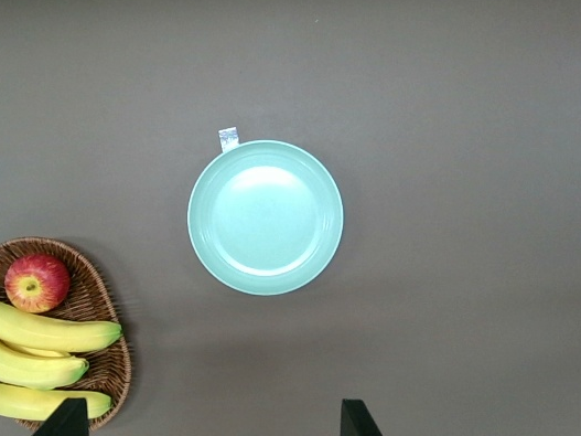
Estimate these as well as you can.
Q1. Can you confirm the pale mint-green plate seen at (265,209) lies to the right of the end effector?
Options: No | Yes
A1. Yes

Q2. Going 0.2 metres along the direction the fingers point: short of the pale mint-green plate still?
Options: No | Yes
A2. Yes

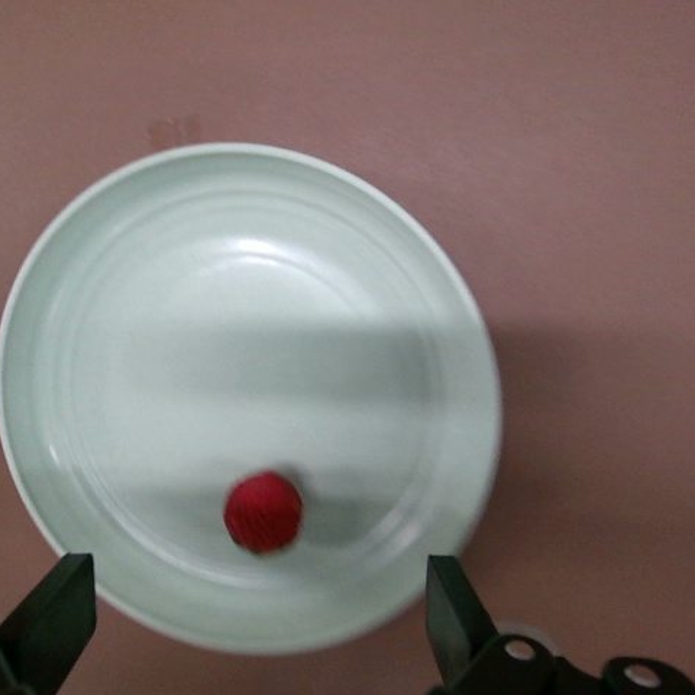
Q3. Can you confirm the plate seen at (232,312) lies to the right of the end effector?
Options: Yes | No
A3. No

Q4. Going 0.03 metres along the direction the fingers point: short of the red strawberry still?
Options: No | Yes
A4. Yes

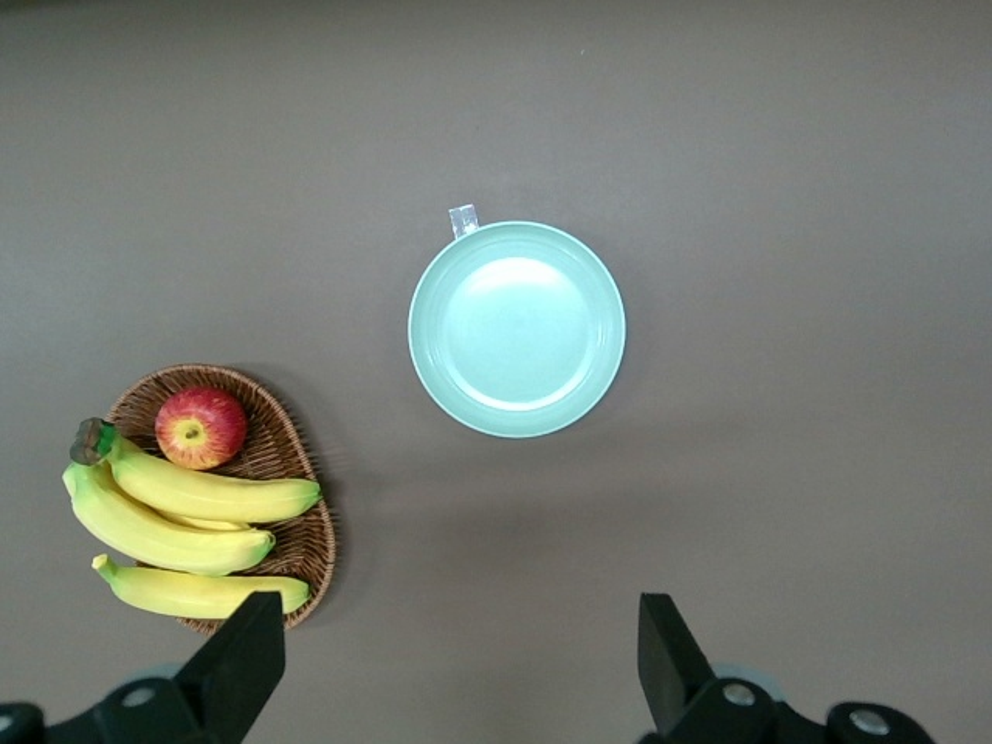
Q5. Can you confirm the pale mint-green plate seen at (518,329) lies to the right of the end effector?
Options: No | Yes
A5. Yes

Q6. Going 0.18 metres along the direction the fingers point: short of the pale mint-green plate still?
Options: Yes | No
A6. Yes

